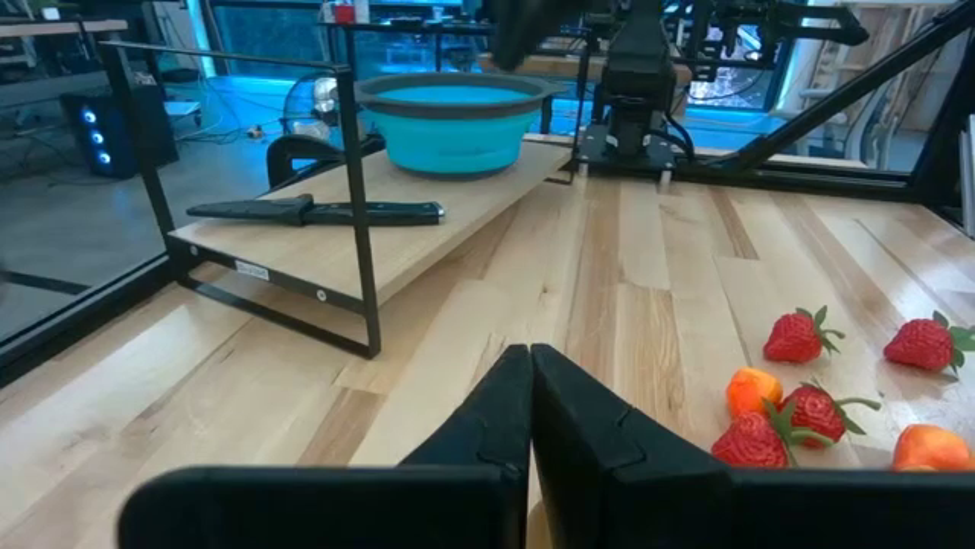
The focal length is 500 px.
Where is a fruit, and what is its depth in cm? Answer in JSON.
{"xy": [797, 342], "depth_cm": 32.7}
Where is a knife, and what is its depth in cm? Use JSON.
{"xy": [296, 212], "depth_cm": 39.2}
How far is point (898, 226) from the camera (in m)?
0.544
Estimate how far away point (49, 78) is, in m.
2.821
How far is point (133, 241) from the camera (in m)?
2.294
